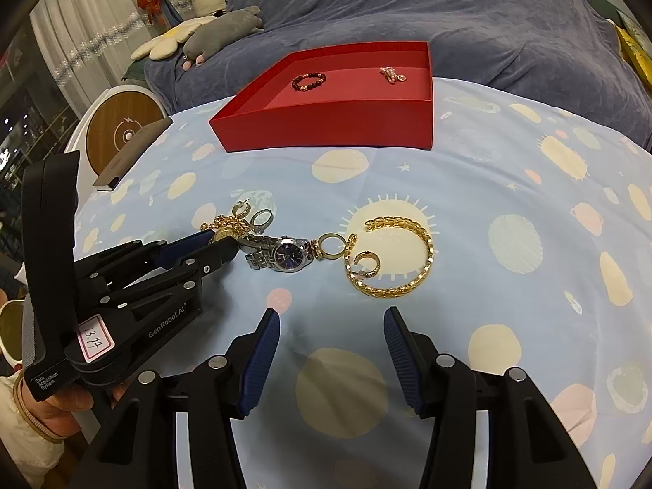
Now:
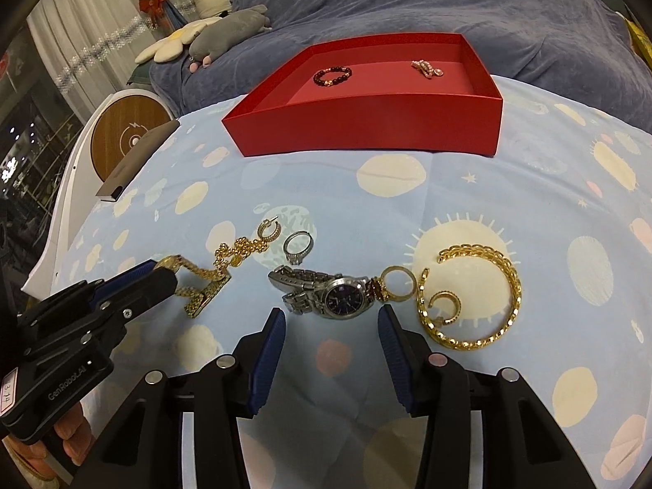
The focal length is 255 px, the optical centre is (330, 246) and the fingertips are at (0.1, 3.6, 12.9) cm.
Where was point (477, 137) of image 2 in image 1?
[415, 133]
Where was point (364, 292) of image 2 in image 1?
[304, 251]
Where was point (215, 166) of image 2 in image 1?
[203, 159]
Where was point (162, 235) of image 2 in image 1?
[155, 217]
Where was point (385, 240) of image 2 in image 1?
[327, 215]
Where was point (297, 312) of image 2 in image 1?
[256, 268]
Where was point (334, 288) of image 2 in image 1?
[281, 246]
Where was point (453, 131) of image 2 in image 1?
[393, 129]
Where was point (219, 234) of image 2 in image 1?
[202, 214]
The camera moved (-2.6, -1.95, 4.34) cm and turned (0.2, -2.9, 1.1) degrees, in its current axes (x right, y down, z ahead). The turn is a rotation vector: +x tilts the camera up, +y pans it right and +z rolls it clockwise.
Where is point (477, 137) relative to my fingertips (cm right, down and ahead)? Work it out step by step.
Match in image 1: (415, 133)
Lens distortion: too large to triangulate
Depth ~ 14.7 cm
Right of the camera ~ 10.5 cm
Down from the camera ~ -7.8 cm
From the fingertips = (right, down, depth) - fingertips = (10.5, -7.8, 14.7) - (0.1, 3.6, 12.9) = (10.4, -11.4, 1.8) cm
If I closed now, would that point be between the fingertips? no
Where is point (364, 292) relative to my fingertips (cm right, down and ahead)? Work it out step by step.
Match in image 1: (304, 251)
Lens distortion: small
With the camera's turn undone = (304, 251) rotated by (-0.2, 2.9, -1.1) degrees = (317, 252)
Parallax in x = 317 - 364 = -47 px
Pixels from centre = 317 - 330 = -13 px
Depth = (focal length * move right - pixels from centre * move ahead) / parallax = (255 * (-2.6) - (-13) * 4.34) / (-47) = (-663 - (-56.42)) / (-47) = -606.58 / (-47) = 12.9 cm
Right of the camera = (x - centre x) * depth / focal length = (364 - 330) * 12.9 / 255 = 1.7 cm
Down from the camera = (y - centre y) * depth / focal length = (292 - 246) * 12.9 / 255 = 2.3 cm
From the fingertips = (right, down, depth) - fingertips = (1.7, 2.3, 12.9) - (0.1, 3.6, 12.9) = (1.6, -1.3, 0.0) cm
If I closed now, would that point be between the fingertips? maybe
